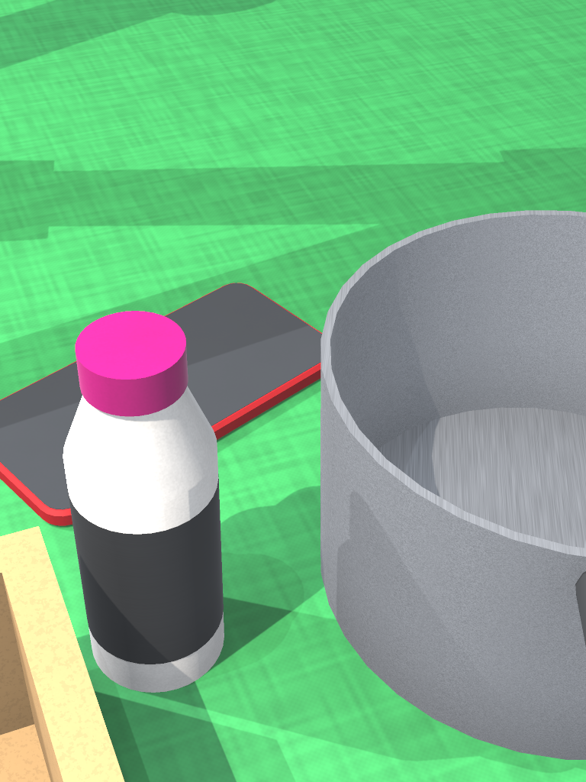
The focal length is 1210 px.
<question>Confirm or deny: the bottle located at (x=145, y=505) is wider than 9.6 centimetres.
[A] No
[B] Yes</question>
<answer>[A] No</answer>
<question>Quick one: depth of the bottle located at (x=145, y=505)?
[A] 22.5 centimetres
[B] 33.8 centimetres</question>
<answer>[B] 33.8 centimetres</answer>
